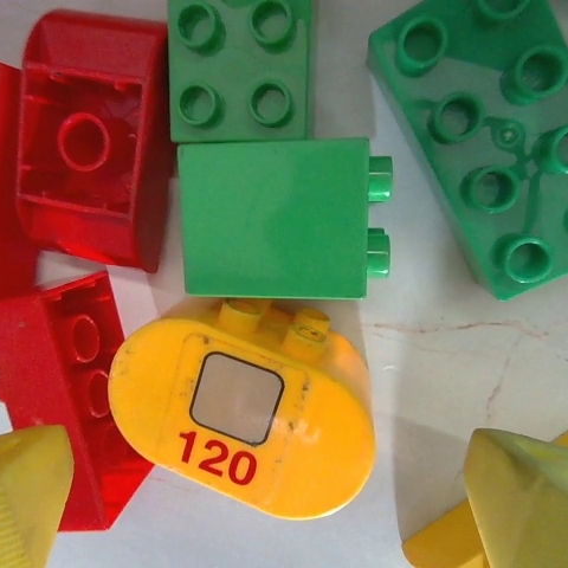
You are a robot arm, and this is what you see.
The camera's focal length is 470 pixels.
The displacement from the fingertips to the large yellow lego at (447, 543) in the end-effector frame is 4.8 centimetres to the right, 4.6 centimetres down and 1.1 centimetres forward.
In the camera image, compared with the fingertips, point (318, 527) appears lower.
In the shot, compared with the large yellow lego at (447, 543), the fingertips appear higher.
